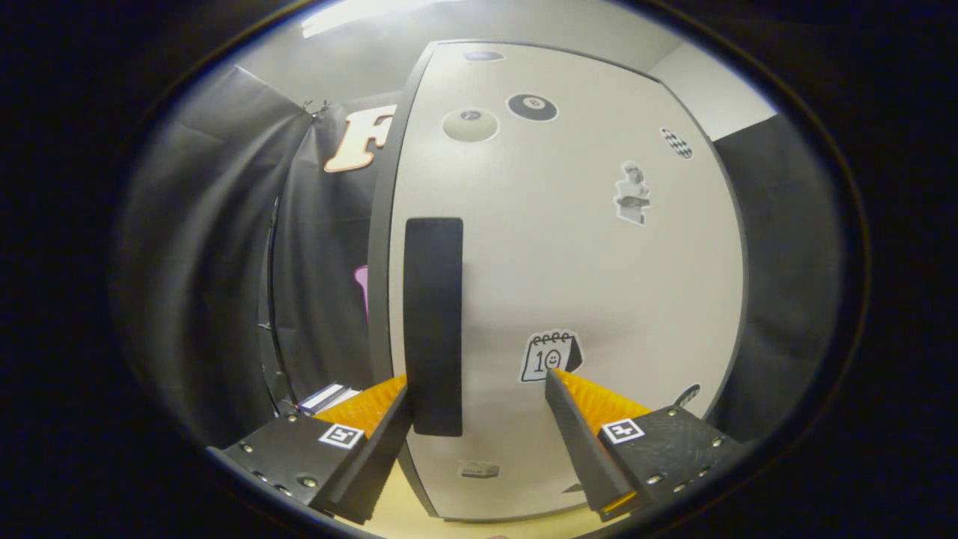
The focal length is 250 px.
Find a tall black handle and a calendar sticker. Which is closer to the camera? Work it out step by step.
Tall black handle: pixel (434, 322), depth ≈ 11.6 cm
Calendar sticker: pixel (551, 356), depth ≈ 15.5 cm
Comparison: 11.6 < 15.5
Closer to the camera: tall black handle
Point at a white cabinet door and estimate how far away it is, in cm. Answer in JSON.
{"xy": [583, 262], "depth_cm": 15.5}
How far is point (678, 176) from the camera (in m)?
0.159
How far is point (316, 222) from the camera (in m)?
0.602
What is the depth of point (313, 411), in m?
0.339
